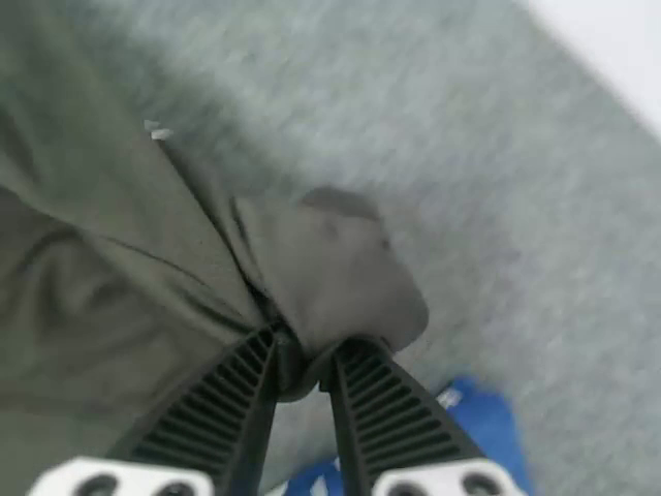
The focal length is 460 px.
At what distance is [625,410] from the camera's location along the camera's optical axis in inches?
13.39

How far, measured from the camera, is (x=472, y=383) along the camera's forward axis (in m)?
0.286

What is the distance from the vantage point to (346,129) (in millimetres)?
268

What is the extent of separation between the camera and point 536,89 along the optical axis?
312 millimetres

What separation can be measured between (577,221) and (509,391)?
12.5cm

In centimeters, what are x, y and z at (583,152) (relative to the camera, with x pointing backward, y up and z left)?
(-32.4, 6.7, -16.8)

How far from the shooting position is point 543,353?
1.034 feet

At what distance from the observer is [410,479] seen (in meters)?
0.074

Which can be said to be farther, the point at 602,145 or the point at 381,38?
the point at 602,145

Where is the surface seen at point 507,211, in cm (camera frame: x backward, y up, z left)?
(-30.4, 2.4, -10.9)

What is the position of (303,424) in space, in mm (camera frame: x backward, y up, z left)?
(-262, -99, 21)

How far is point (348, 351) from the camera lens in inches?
4.77

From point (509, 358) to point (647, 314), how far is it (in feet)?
0.404

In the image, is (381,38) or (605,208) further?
(605,208)

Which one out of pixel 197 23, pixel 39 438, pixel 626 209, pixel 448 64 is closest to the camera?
pixel 39 438

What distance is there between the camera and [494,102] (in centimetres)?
30.1

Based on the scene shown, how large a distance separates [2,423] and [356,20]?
266 millimetres

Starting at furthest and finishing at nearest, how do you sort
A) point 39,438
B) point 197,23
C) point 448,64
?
point 448,64, point 197,23, point 39,438

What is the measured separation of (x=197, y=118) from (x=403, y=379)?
0.623 ft

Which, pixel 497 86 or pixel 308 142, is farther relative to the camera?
pixel 497 86

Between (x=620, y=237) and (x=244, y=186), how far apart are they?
26.8 centimetres

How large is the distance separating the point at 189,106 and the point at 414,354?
0.623 feet

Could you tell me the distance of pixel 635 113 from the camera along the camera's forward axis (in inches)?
13.38
